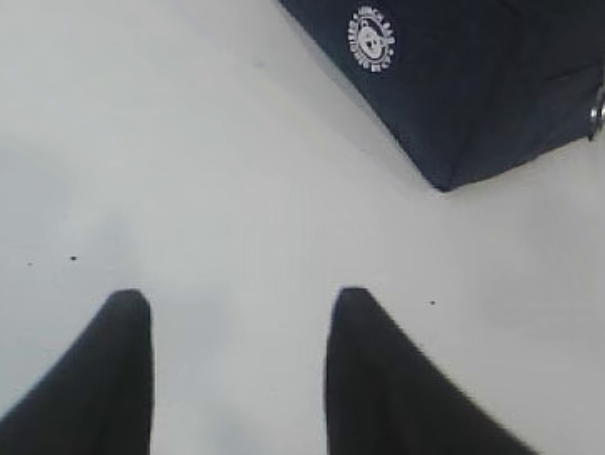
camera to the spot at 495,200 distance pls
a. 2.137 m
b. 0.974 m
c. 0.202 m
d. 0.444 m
d

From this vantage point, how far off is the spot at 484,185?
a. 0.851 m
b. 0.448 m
b

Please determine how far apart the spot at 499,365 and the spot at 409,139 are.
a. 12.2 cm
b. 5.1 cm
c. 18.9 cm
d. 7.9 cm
a

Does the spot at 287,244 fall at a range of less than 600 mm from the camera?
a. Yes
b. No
a

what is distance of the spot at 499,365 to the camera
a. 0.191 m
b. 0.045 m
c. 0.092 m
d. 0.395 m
d

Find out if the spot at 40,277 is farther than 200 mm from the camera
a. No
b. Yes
b

